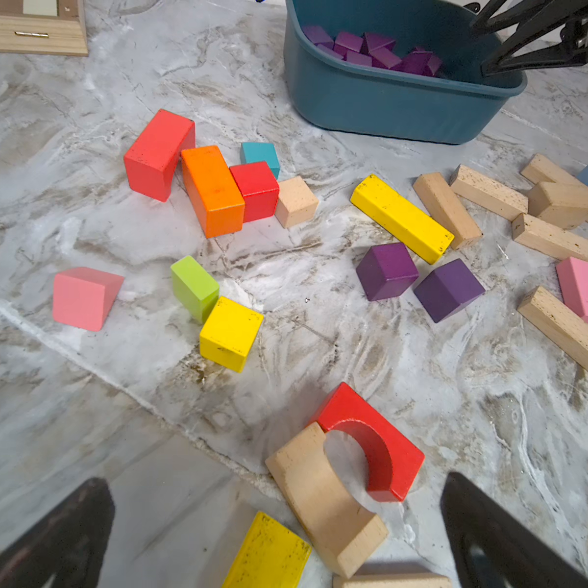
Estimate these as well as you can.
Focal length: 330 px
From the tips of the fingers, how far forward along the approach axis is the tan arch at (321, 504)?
Estimated 2.0 in.
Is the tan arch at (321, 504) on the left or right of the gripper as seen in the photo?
My answer: right.
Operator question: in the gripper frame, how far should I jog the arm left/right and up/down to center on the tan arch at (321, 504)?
The gripper should go 0.9 in right and 3.1 in down.
